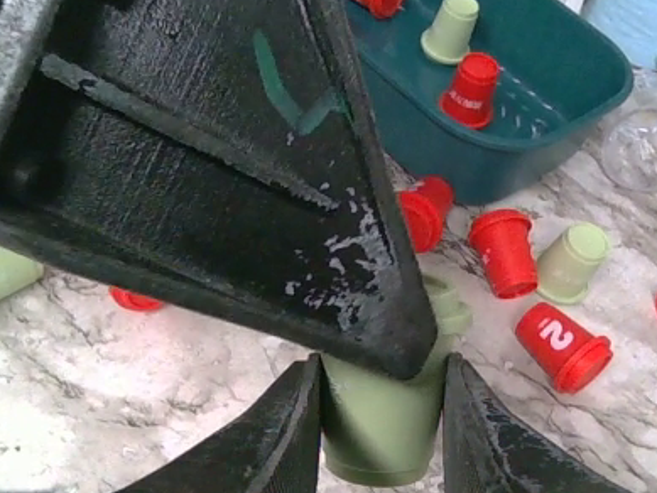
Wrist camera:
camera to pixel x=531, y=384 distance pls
13.0 inches, roughly.
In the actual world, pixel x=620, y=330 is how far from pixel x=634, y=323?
Roughly 0.4 inches.
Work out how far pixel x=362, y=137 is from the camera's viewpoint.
I'd say 4.3 inches.
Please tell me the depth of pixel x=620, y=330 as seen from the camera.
Its depth is about 14.2 inches.
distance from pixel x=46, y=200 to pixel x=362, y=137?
1.9 inches
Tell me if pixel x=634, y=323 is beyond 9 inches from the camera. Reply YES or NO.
YES
